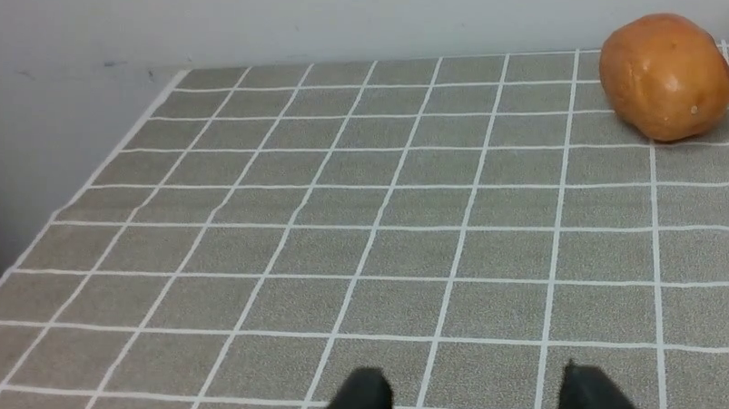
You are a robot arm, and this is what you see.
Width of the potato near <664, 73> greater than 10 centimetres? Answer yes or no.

No.

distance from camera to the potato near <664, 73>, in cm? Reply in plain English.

Measured from the camera, the potato near <664, 73> is 42.9 centimetres away.

